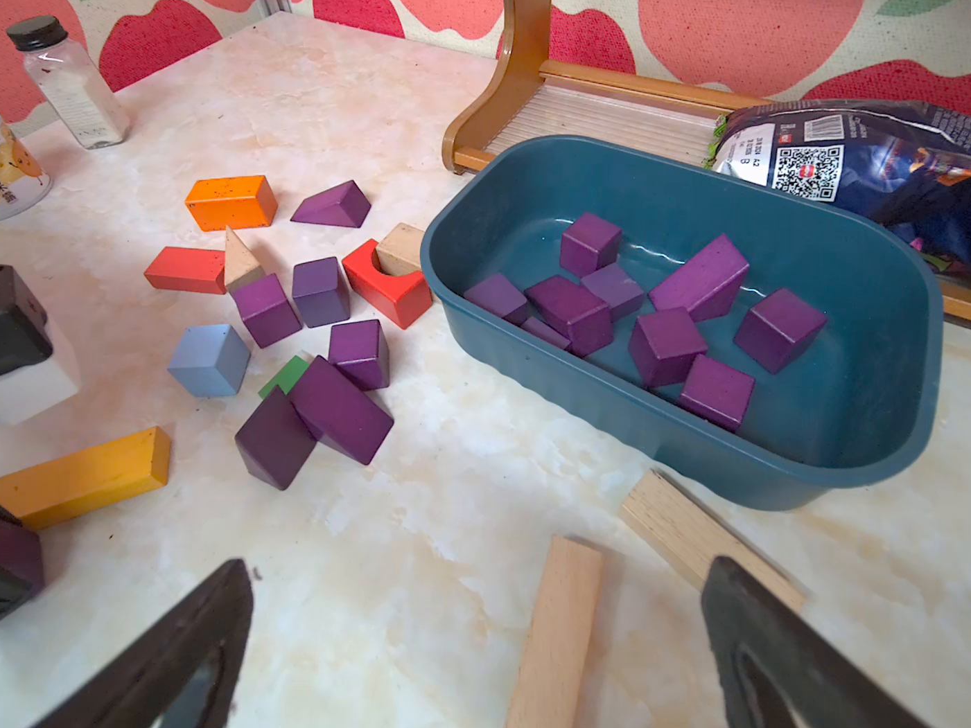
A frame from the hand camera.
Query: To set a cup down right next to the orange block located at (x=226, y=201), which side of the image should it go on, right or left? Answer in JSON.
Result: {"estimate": "left"}
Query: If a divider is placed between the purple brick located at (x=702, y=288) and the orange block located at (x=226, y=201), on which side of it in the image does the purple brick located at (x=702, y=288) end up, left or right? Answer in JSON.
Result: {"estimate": "right"}
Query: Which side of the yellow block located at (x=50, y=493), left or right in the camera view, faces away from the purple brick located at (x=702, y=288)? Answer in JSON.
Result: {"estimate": "left"}
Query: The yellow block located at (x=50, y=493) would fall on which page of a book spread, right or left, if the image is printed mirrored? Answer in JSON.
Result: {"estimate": "right"}
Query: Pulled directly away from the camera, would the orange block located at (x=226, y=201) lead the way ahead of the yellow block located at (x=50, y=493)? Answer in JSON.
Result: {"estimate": "yes"}
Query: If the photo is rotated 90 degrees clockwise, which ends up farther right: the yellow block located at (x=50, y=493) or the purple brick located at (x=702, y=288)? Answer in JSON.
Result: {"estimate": "the purple brick"}
